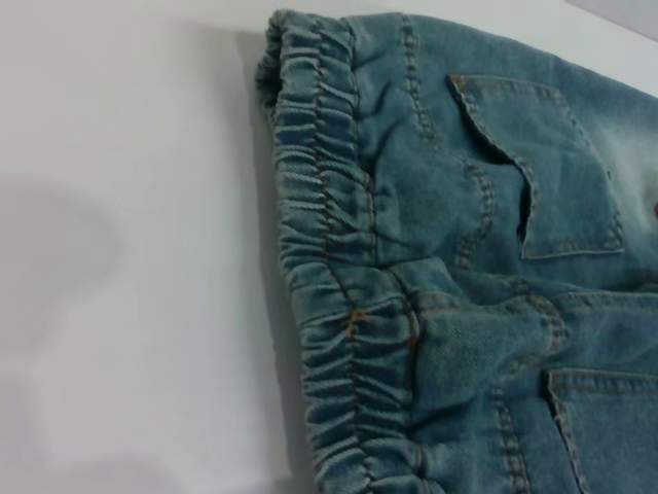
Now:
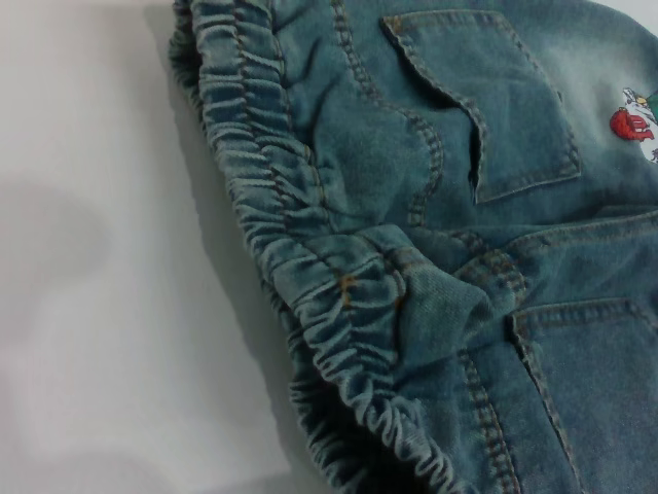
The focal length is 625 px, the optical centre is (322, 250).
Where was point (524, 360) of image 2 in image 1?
[556, 418]
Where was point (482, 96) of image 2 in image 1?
[536, 159]
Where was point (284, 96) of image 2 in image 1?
[353, 126]
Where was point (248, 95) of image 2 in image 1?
[319, 122]
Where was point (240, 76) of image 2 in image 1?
[314, 104]
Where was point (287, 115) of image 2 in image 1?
[353, 144]
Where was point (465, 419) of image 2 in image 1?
[494, 463]
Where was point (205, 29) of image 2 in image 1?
[290, 59]
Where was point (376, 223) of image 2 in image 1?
[424, 256]
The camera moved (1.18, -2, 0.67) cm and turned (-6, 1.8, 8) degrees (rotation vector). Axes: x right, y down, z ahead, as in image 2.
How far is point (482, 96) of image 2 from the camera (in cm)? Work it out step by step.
Same point in image 1: (536, 159)
Lens distortion: small
With the camera's turn undone = (536, 159) rotated by (6, -1.8, -8) degrees = (500, 64)
Disparity in y = 64 - 96 = -32 px
Pixels from centre = 64 - 250 = -186 px
Depth = (focal length * move down - pixels from centre * move ahead) / disparity = (625 * (-2) - (-186) * 0.67) / (-32) = (-1250 - (-124.62)) / (-32) = -1125.38 / (-32) = 35.2 cm
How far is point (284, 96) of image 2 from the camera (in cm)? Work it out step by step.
Same point in image 1: (353, 126)
Lens distortion: small
With the camera's turn undone = (353, 126) rotated by (6, -1.8, -8) degrees = (311, 55)
Disparity in y = 55 - 96 = -41 px
Pixels from centre = 55 - 250 = -195 px
Depth = (focal length * move down - pixels from centre * move ahead) / disparity = (625 * (-2) - (-195) * 0.67) / (-41) = (-1250 - (-130.65)) / (-41) = -1119.35 / (-41) = 27.3 cm
